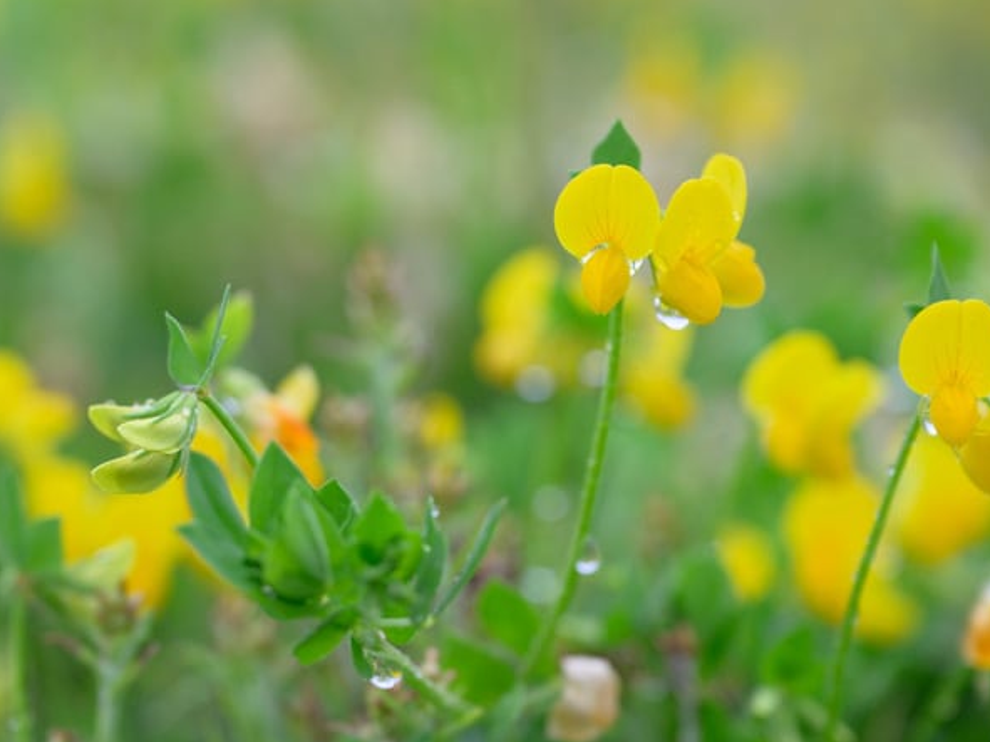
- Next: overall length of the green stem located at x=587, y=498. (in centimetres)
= 4.9
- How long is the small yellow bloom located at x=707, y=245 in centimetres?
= 2.1
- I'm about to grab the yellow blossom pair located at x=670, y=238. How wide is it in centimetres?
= 2.6
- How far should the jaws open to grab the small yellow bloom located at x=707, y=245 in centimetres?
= 1.2
